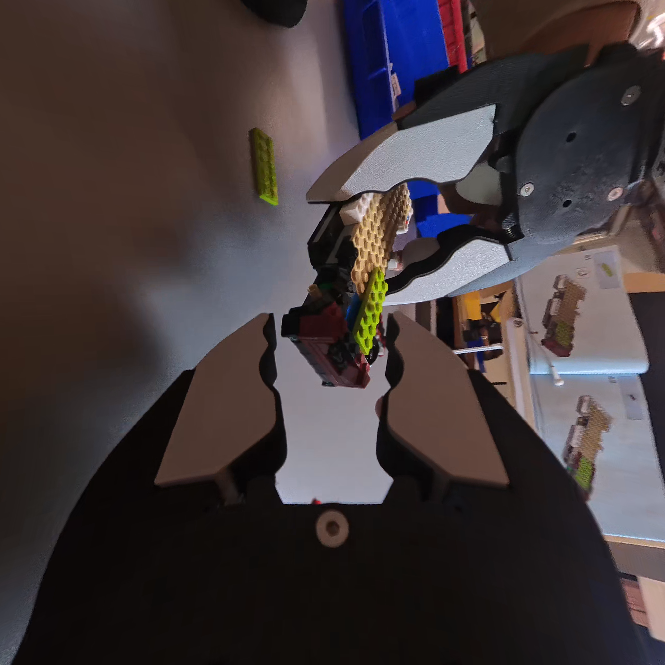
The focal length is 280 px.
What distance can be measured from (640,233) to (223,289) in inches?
236.55

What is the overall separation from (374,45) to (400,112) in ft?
0.951

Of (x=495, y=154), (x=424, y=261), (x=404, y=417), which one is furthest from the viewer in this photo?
(x=424, y=261)

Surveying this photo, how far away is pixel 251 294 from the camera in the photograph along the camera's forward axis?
0.176m

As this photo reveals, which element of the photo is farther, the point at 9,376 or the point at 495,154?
the point at 495,154

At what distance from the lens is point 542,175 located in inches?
5.13

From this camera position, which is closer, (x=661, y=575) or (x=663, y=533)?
(x=663, y=533)

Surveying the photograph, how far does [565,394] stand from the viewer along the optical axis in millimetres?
367

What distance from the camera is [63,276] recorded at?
0.098 metres

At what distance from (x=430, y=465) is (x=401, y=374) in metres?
0.032

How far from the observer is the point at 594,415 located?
0.356 m

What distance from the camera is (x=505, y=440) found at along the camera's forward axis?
0.227ft

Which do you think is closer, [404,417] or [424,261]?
[404,417]

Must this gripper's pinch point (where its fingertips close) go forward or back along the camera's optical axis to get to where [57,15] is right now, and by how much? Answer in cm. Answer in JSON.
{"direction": "back", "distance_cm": 4.0}

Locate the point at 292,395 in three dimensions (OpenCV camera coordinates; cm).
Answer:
(-2.9, 4.5, 20.0)

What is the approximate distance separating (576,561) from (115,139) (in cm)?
19.3

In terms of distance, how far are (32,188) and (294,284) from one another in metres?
0.141

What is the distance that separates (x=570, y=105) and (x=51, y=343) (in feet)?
0.704

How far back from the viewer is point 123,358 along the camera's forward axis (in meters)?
0.112

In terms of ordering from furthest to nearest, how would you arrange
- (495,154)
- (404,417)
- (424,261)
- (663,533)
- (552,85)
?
(663,533), (424,261), (495,154), (552,85), (404,417)

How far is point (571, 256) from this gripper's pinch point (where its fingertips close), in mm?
451

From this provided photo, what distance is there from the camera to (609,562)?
0.049m

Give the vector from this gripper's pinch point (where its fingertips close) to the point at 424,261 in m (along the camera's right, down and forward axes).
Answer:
(0.059, -0.037, 0.034)

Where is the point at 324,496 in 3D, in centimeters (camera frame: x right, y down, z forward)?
(-0.6, 13.0, 22.2)

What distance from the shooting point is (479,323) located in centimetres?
209.2

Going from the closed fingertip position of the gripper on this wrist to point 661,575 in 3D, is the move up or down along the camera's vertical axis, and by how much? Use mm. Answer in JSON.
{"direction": "down", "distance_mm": 1318}

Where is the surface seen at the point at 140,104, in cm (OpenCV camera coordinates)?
(-8.8, -10.4, 12.7)
